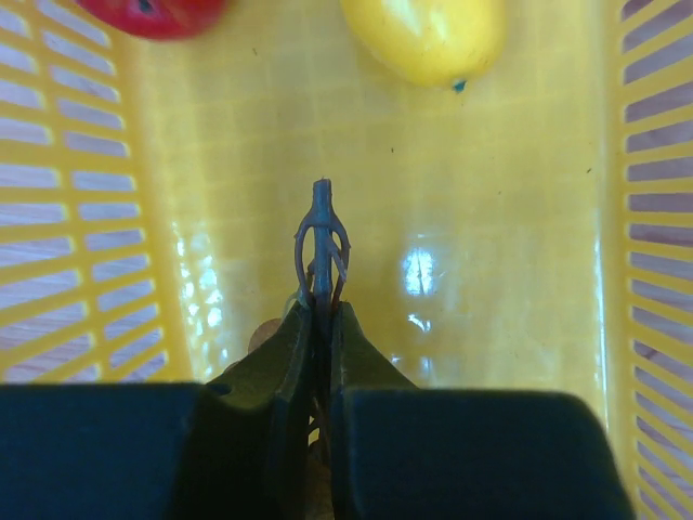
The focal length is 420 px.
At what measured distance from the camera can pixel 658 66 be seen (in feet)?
0.591

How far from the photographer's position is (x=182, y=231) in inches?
9.46

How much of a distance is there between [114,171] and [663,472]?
1.024 feet

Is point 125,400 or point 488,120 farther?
point 488,120

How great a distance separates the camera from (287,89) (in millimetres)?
226

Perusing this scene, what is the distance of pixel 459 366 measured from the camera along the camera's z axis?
9.37 inches

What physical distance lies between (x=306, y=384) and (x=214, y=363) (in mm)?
176

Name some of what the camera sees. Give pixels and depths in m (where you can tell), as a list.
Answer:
- red fruit [152, 15]
- yellow fruit [425, 38]: 0.173 m

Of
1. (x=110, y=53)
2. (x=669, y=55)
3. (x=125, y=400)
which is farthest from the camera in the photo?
(x=110, y=53)

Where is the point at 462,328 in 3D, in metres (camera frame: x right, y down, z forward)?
(0.067, 0.040, 0.235)

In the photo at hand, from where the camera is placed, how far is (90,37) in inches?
8.10

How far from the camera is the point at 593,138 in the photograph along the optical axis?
0.215 meters

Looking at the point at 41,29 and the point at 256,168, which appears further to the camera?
the point at 256,168

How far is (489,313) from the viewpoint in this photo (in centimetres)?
23.2

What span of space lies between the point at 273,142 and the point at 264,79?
0.110ft

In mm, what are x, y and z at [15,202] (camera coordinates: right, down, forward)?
(-127, -21, 161)

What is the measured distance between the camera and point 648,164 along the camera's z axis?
0.631 feet

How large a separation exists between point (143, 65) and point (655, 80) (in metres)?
0.252
